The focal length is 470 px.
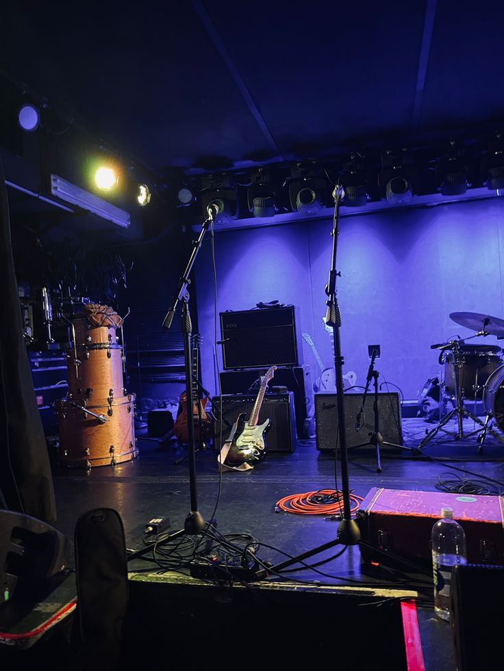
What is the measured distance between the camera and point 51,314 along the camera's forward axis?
5.18 m

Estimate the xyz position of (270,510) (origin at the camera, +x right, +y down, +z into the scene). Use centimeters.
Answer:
(12, 109, 292)

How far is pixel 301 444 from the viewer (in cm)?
520

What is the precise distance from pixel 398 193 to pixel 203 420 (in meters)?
3.48

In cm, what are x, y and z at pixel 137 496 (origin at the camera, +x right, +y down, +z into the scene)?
(-83, 117, 343)

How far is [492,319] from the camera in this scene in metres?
4.20

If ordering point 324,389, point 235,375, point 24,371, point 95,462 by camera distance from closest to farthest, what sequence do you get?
1. point 24,371
2. point 95,462
3. point 235,375
4. point 324,389

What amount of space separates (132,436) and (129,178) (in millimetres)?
3183

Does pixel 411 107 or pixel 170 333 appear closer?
pixel 411 107

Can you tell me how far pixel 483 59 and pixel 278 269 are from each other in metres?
3.63

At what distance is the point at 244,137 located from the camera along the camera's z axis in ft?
17.6

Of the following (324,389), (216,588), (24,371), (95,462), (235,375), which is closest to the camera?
(216,588)

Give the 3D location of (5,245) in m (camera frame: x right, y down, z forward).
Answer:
(-1.14, -0.42, 2.17)

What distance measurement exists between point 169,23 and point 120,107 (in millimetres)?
1290

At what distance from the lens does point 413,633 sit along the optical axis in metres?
1.58

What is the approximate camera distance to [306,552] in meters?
2.09

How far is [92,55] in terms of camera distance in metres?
3.72

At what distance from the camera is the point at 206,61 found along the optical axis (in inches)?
153

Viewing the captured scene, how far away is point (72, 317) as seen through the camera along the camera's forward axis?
4.75m

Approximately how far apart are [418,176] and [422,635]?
5254 millimetres

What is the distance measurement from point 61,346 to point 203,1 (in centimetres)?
322

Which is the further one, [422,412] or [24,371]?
[422,412]

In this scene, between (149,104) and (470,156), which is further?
(470,156)
